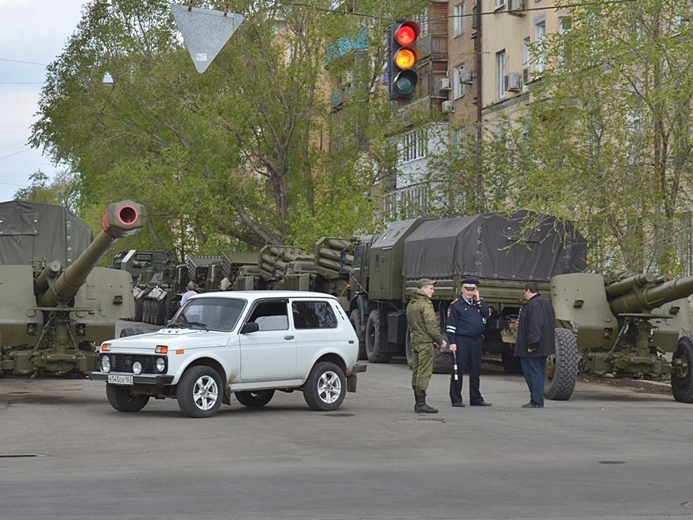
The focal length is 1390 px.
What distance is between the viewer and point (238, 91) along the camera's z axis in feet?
153

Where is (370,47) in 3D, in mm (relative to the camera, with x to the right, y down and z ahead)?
(841, -7375, 48153)

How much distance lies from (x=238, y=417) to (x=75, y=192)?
57729 millimetres

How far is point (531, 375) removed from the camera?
17.7 metres

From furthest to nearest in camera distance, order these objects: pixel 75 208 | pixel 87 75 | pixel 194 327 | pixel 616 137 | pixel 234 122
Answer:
pixel 75 208, pixel 87 75, pixel 234 122, pixel 616 137, pixel 194 327

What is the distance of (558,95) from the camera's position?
24.0m

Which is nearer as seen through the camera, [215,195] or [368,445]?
[368,445]

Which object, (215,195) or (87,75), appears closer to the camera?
(215,195)

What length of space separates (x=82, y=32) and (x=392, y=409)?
42254mm

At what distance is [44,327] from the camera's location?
19163 millimetres

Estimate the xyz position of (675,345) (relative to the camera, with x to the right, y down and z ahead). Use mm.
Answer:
(4645, 1208, 19495)

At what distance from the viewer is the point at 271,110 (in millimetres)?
46815

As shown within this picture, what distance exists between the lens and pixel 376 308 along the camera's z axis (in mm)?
29572

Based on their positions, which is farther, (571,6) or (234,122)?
(234,122)

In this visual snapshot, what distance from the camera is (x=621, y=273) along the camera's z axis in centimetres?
2059

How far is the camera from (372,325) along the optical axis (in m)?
29.2

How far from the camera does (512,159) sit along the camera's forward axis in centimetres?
2925

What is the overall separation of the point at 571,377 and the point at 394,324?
9.53m

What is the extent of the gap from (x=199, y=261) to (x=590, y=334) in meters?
31.7

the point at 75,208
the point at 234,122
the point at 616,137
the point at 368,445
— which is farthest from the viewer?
the point at 75,208

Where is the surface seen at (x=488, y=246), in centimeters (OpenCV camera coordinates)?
(253, -23, 2467)

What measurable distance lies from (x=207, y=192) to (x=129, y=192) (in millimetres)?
3015

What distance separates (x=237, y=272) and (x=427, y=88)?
1341cm
